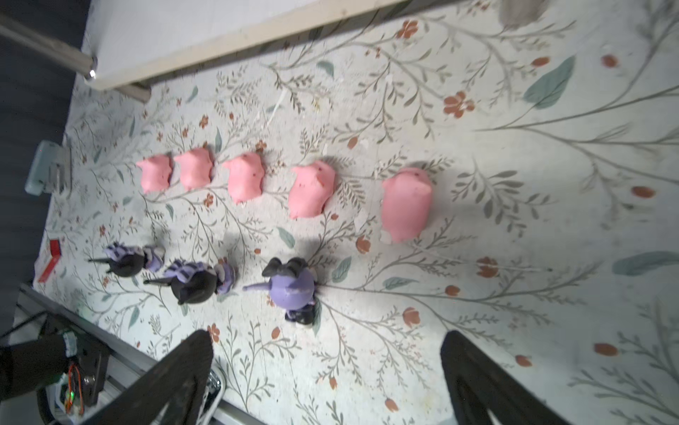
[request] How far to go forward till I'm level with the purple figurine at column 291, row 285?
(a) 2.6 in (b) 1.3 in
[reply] (a)
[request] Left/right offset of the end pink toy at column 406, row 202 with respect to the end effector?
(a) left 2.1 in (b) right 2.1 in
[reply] (b)
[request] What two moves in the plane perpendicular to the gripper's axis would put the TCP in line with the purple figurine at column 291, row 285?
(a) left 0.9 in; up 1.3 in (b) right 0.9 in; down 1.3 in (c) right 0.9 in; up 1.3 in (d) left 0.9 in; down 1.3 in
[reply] (d)
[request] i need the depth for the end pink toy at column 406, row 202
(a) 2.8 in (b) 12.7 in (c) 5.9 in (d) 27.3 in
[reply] (c)
